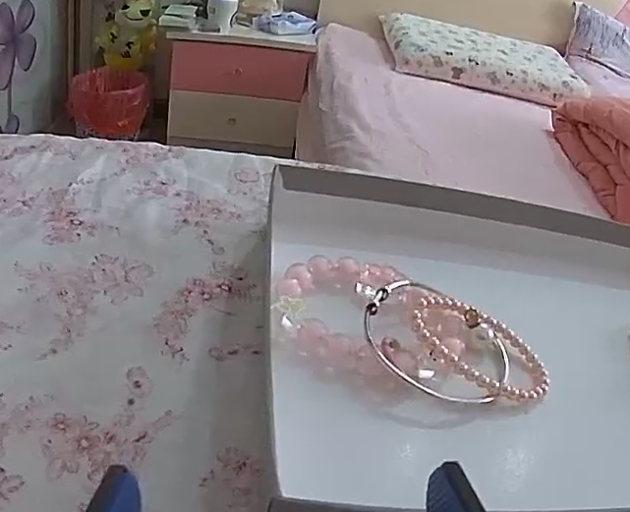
### With pixel (572, 250) as zero, what's the depth of the pink bed located at (446, 132), in mm? Roughly is fine. Reply in plain English.
Approximately 1047 millimetres.

### i need the depth for pixel (382, 432)
[mm] Roughly is fine. Reply in plain English.
Maybe 222 millimetres.

### Say the depth of the pink nightstand located at (235, 83). [mm] Roughly is fine. Reply in plain English.
The camera is 1877 millimetres from the pink nightstand located at (235, 83).

### camera to pixel (291, 235) distance pls
[mm] Roughly is fine. Reply in plain English.
That's 323 millimetres.

